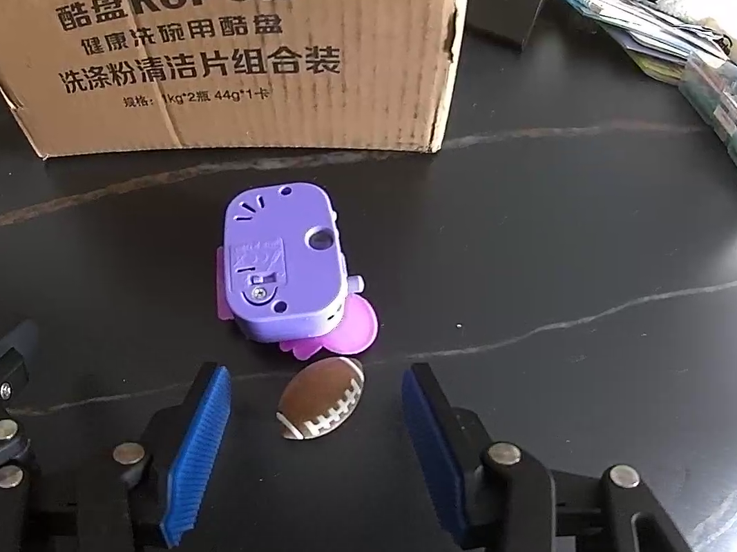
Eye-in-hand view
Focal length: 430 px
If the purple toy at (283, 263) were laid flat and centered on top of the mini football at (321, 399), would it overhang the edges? yes
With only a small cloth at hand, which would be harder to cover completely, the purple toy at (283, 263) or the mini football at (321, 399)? the purple toy
